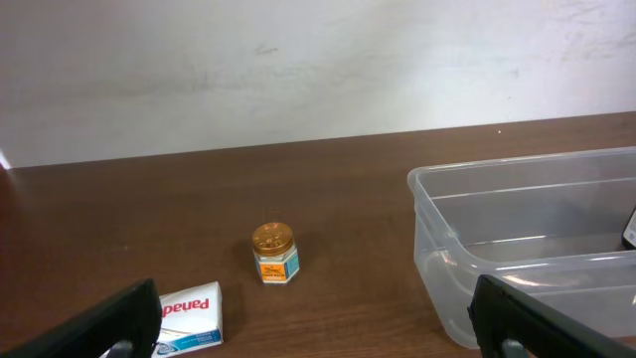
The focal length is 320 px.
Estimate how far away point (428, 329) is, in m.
0.264
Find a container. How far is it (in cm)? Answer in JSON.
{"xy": [522, 218], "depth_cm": 32.4}
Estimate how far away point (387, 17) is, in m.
0.534
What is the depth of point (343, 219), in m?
0.400
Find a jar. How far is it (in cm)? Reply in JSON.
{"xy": [272, 237], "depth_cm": 29.9}
